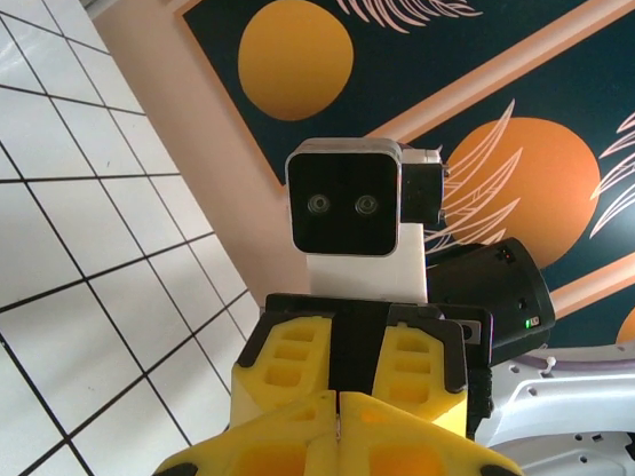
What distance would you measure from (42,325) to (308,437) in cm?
33.8

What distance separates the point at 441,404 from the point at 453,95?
628 millimetres

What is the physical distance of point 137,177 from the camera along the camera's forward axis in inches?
22.40

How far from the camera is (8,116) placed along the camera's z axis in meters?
0.421

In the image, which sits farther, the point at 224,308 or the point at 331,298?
the point at 224,308

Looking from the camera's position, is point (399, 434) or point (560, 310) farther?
point (560, 310)

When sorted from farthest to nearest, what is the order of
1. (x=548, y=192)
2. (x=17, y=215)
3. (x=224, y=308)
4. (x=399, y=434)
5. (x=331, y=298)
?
(x=548, y=192) → (x=224, y=308) → (x=17, y=215) → (x=331, y=298) → (x=399, y=434)

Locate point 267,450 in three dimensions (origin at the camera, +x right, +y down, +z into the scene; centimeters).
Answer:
(-0.8, 3.4, 7.0)

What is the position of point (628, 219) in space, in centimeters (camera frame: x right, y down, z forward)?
(45.5, -2.8, 64.7)

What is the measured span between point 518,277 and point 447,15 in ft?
1.775

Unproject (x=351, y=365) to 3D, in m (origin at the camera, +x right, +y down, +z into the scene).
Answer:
(0.013, 0.049, 0.171)

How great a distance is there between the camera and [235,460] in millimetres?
66

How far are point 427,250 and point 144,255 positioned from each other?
0.414 metres

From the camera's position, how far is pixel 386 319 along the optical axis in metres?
0.173

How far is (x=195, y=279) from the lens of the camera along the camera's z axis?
1.865ft

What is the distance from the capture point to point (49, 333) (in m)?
0.341

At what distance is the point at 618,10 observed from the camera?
61.0 cm

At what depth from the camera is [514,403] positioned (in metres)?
0.293

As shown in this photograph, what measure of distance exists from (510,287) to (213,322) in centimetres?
40.1

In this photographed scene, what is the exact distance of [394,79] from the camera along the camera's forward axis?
677 mm

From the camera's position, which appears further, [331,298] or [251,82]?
[251,82]

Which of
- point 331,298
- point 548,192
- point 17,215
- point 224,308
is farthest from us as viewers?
point 548,192

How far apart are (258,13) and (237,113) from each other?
153 mm
